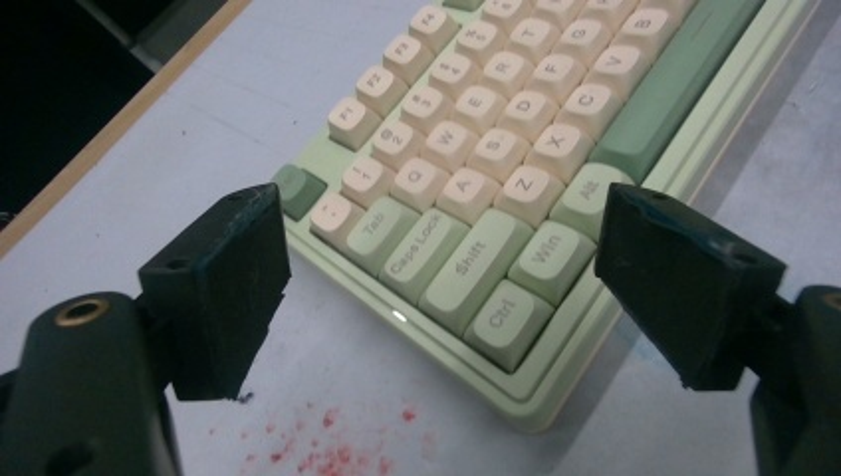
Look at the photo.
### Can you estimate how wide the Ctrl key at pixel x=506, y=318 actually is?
0.016 m

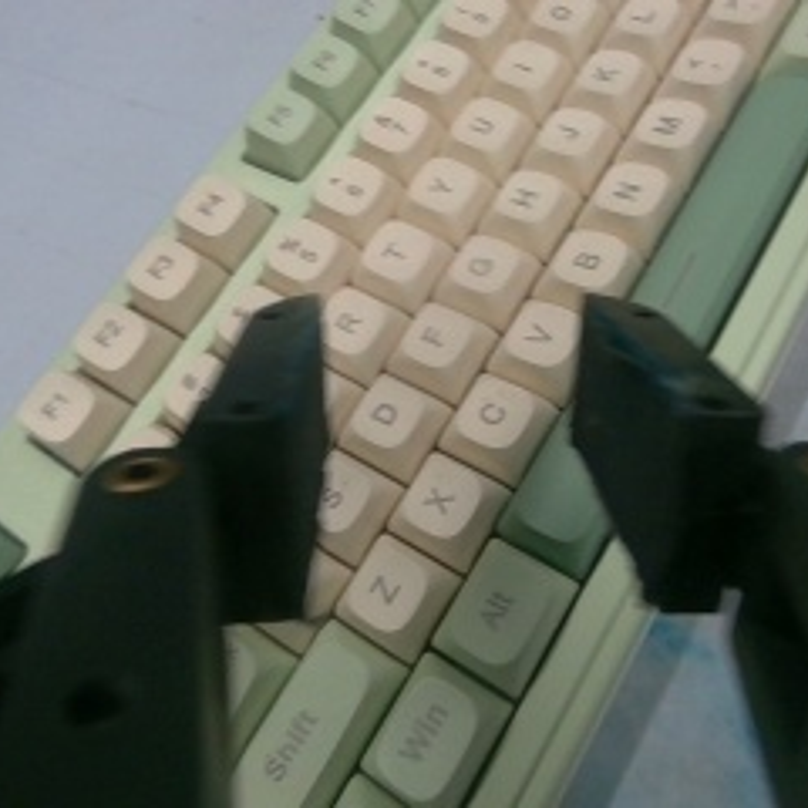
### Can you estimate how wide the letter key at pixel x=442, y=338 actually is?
0.017 m

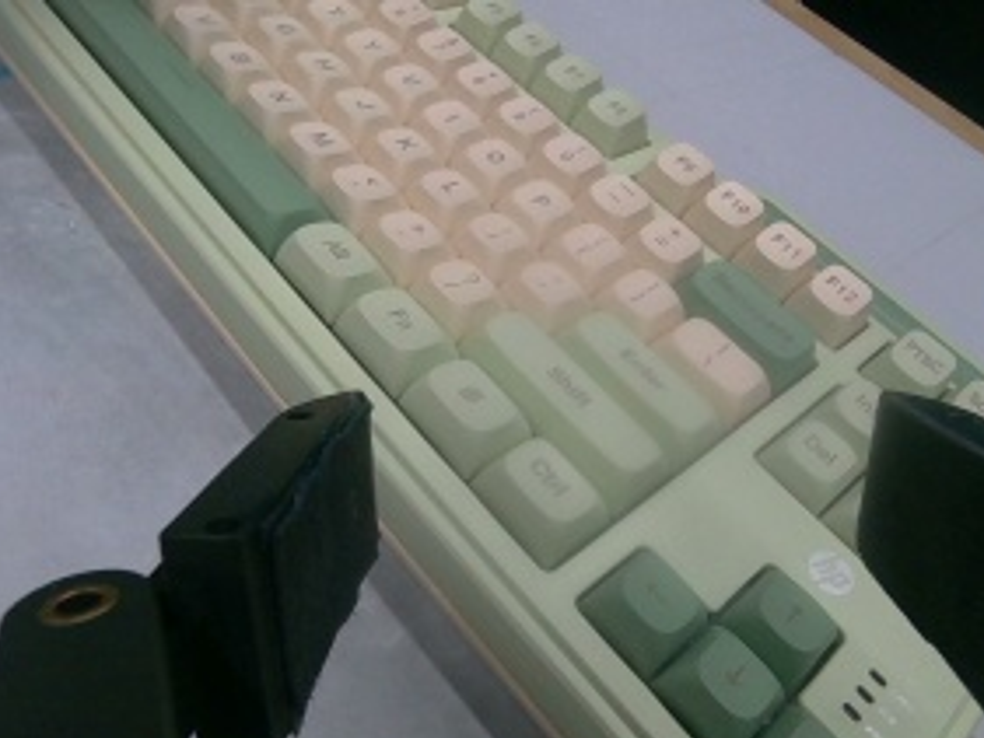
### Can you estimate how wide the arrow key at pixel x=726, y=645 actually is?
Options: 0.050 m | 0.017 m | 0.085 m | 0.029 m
0.017 m

